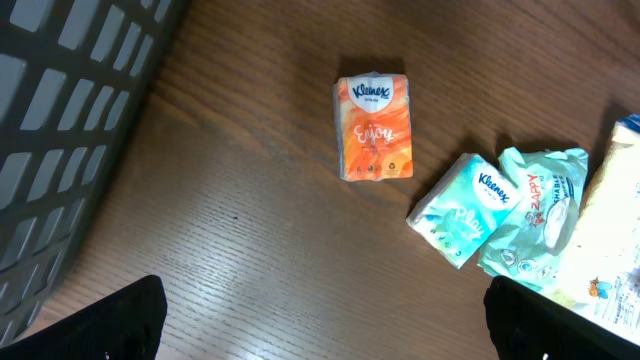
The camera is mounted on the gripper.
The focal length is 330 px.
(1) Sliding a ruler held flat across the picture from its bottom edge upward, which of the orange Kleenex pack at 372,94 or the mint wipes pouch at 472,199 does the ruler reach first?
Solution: The mint wipes pouch.
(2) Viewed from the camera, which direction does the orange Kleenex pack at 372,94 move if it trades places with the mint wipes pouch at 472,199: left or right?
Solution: Right.
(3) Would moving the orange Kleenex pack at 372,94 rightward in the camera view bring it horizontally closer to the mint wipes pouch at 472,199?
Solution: Yes.
